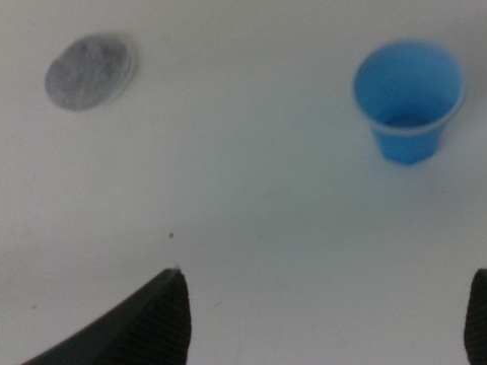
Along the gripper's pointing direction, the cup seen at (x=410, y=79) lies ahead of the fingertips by 227 mm.
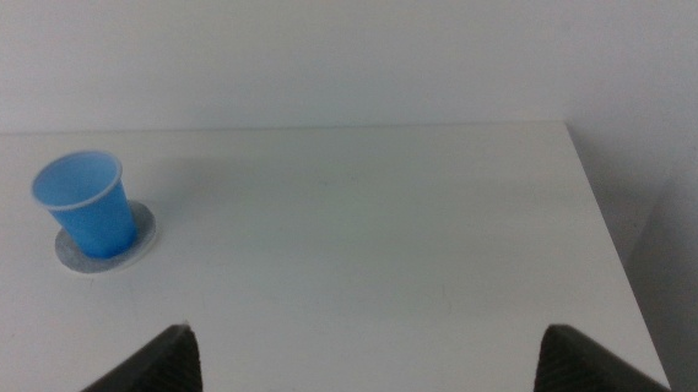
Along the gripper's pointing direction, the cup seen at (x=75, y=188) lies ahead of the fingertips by 351 mm.
